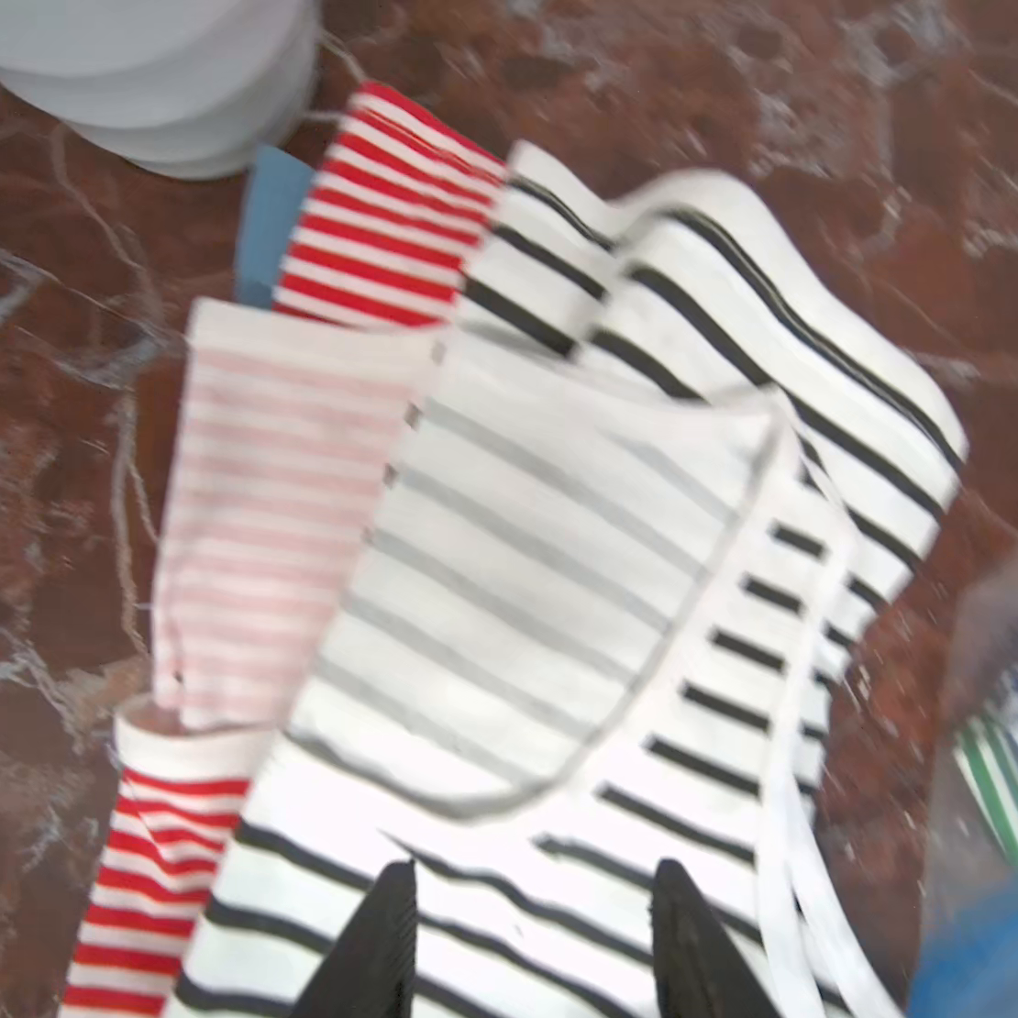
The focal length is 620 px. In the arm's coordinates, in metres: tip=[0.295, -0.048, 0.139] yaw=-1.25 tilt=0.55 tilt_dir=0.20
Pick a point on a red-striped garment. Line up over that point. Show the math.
Red-striped garment: pixel (388, 220)
Spot straight below the gripper: (511, 757)
Error right in the image ≈ -0.038 m
Error up in the image ≈ 0.152 m
Image right, in the arm's axes = (cos(yaw), sin(yaw)) = (cos(-1.25), sin(-1.25)) = (0.315, -0.949)
Image up, in the arm's axes = (-sin(yaw), cos(yaw)) = (0.949, 0.315)
Move = error right · image right + error up · image up = -0.038 · (0.315, -0.949) + 0.152 · (0.949, 0.315) = (0.132, 0.084) m
New position = tip + move = (0.295, -0.048) + (0.132, 0.084) = (0.427, 0.036) m
Distance to move = √(0.132² + 0.084²) = 0.156 m
Lined up before the move (within 0.02 m)? 0.156 ≥ 0.02, so no
